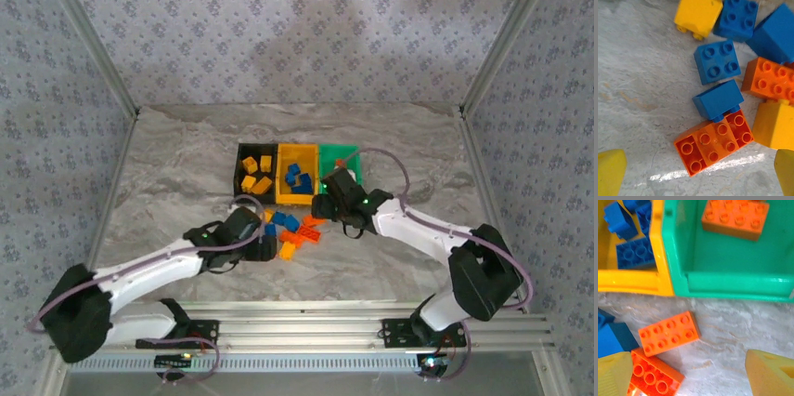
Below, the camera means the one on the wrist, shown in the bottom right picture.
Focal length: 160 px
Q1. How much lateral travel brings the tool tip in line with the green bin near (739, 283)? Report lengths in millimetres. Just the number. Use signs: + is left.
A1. -45

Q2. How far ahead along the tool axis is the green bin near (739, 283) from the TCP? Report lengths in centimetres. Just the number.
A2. 6.1

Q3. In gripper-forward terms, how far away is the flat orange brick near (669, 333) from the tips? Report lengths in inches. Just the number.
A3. 2.7

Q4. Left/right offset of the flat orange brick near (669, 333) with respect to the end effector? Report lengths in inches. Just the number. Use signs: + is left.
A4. +0.8

